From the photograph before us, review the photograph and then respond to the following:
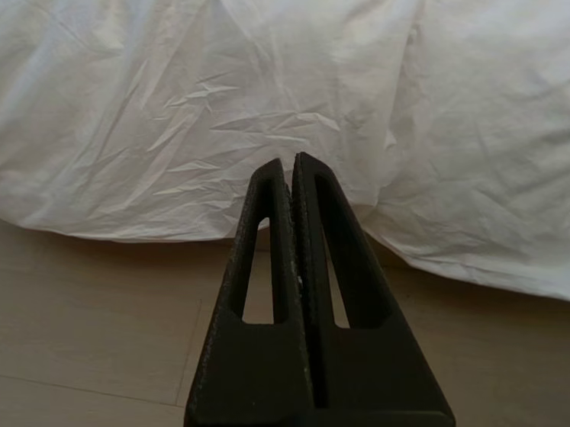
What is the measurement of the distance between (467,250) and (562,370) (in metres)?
0.361

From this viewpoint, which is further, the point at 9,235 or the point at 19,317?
the point at 9,235

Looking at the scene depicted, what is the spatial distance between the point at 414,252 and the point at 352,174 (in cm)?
14.9

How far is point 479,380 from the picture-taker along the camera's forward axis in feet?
2.679

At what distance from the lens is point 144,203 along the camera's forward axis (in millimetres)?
620

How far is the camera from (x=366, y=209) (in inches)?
24.56

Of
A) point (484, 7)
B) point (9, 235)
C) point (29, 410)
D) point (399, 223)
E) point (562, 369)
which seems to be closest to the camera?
point (484, 7)

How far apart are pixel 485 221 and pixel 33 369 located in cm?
70.8

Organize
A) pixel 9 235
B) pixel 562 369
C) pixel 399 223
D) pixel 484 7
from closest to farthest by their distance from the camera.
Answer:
pixel 484 7, pixel 399 223, pixel 562 369, pixel 9 235

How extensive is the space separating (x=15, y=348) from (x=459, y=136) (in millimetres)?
751

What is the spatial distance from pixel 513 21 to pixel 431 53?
8.4cm

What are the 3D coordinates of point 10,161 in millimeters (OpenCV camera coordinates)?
(-358, -68, 626)

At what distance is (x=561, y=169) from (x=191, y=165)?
1.341 ft

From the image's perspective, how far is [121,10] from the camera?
538 millimetres

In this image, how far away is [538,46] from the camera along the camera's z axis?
1.666 feet

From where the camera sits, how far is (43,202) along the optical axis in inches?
24.99

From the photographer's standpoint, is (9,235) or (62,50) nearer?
(62,50)

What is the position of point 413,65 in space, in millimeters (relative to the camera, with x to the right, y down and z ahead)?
(131, -152, 522)

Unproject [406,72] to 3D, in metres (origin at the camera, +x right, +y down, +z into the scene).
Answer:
(0.124, -0.146, 0.526)

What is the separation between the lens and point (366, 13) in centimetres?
49.9

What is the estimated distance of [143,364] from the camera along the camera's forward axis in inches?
31.87

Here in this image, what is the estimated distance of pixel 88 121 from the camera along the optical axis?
0.573m

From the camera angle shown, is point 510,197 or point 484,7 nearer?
point 484,7
